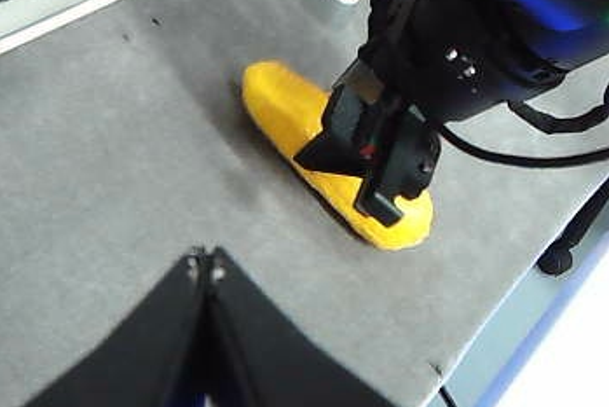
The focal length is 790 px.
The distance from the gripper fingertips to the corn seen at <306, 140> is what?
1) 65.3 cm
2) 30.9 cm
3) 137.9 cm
2
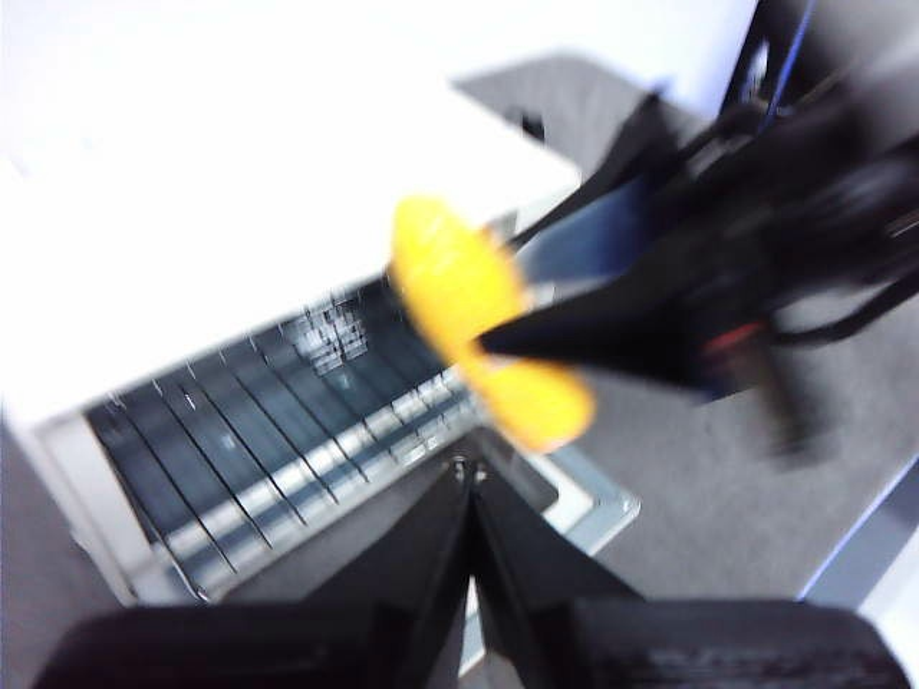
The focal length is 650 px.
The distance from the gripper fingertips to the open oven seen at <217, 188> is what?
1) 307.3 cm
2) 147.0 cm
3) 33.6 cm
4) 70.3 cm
3
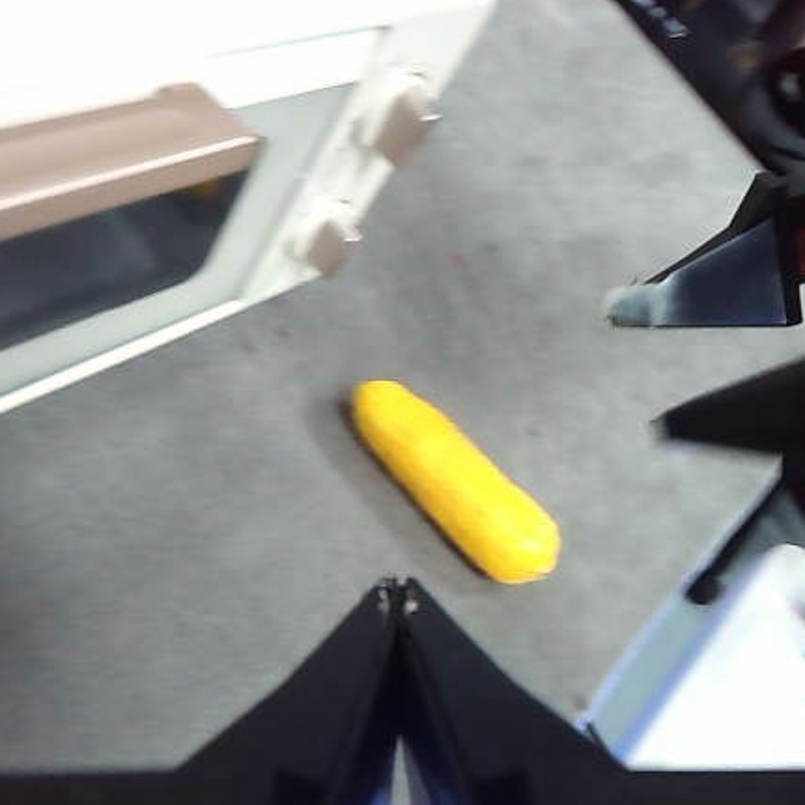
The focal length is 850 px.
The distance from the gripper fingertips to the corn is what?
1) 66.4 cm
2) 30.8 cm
2
